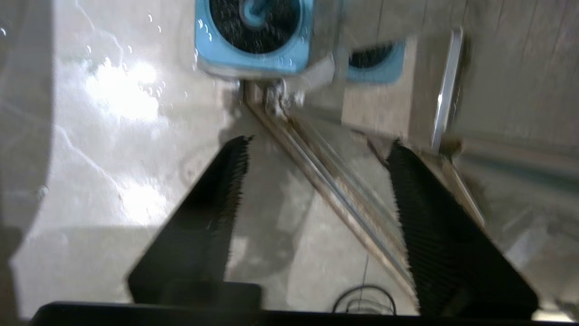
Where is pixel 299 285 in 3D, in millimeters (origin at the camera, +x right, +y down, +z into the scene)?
(18, 232, 538)

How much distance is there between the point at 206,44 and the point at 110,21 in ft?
0.669

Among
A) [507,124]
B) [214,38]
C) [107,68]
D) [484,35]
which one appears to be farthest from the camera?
[507,124]

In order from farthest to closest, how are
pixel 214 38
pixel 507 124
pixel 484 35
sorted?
pixel 507 124 > pixel 484 35 > pixel 214 38

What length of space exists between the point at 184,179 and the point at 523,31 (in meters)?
0.623

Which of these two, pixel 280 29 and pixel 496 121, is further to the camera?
pixel 496 121

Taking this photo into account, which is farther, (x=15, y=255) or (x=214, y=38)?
(x=15, y=255)

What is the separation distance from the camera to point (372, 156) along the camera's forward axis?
480mm

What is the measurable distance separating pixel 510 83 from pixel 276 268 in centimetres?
54.4

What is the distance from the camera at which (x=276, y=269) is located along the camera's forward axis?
514 mm

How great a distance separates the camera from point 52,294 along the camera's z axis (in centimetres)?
40.2

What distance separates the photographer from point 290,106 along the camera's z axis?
0.356m

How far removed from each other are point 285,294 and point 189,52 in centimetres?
43.6

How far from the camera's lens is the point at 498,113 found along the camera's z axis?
1.759 feet

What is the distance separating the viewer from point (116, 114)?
37.1cm

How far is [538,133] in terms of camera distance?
0.583 m

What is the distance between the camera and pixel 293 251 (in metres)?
0.513

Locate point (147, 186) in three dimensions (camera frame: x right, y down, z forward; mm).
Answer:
(-199, 36, 407)

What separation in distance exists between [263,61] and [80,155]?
287 millimetres

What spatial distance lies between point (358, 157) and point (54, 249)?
452mm

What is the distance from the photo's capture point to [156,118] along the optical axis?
0.387m

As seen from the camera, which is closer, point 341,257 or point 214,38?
point 214,38

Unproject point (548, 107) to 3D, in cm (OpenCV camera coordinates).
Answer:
(52.0, -10.6, 57.3)
